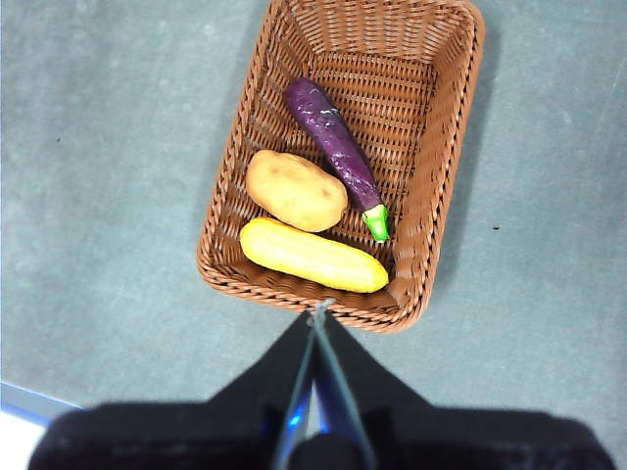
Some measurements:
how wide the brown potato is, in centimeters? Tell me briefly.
Probably around 5.6 cm.
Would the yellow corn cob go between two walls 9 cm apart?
yes
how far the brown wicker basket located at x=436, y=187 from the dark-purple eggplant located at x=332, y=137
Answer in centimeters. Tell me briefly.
Approximately 9.8 cm.
